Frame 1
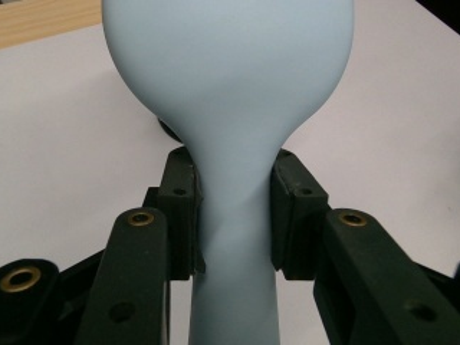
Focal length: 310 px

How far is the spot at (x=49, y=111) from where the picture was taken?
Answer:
About 27.9 centimeters.
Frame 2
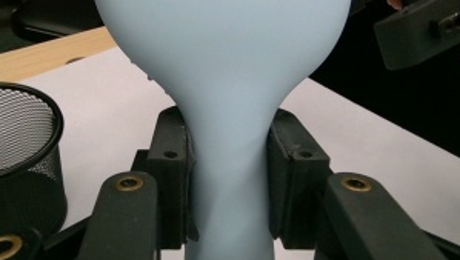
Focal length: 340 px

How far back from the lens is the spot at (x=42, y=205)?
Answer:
About 22.1 centimeters.
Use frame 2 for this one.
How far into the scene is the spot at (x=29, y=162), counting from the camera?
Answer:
About 18.5 centimeters.
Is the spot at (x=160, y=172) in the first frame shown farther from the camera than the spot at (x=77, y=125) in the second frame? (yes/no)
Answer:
No.
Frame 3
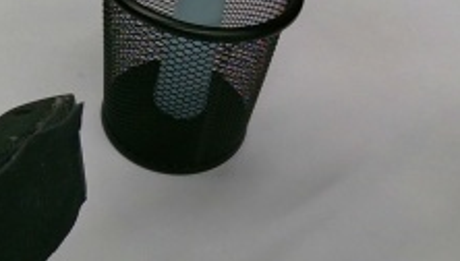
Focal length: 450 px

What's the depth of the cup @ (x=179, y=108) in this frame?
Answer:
About 20.5 centimeters.
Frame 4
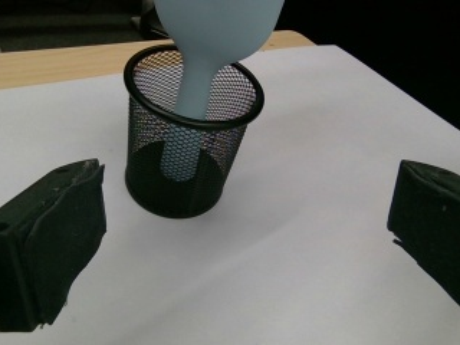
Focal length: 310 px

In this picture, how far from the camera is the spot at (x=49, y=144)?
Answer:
About 25.8 centimeters.
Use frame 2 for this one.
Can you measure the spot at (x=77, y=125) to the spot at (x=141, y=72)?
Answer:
About 12.9 centimeters.
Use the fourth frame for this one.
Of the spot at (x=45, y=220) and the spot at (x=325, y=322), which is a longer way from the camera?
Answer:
The spot at (x=325, y=322).
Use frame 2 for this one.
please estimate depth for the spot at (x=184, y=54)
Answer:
About 8.0 centimeters.
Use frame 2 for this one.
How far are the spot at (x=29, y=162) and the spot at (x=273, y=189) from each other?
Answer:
About 15.8 centimeters.
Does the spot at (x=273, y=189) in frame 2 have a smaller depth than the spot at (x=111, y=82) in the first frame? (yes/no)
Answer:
Yes.
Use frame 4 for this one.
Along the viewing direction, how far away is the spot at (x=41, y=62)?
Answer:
About 35.9 centimeters.
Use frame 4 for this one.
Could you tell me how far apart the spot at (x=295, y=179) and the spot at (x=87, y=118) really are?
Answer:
About 20.6 centimeters.
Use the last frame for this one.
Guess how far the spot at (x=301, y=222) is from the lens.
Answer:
About 27.3 centimeters.
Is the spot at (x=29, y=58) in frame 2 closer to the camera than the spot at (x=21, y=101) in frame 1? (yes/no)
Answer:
No.
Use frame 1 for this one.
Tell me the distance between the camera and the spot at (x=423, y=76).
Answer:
About 42.6 centimeters.
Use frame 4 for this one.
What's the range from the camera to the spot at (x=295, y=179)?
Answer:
About 30.8 centimeters.
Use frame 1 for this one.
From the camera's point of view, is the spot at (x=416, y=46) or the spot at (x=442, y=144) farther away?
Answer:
The spot at (x=416, y=46).
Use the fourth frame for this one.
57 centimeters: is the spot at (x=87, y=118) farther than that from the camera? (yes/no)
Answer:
No.
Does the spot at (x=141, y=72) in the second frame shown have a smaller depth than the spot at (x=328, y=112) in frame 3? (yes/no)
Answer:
No.
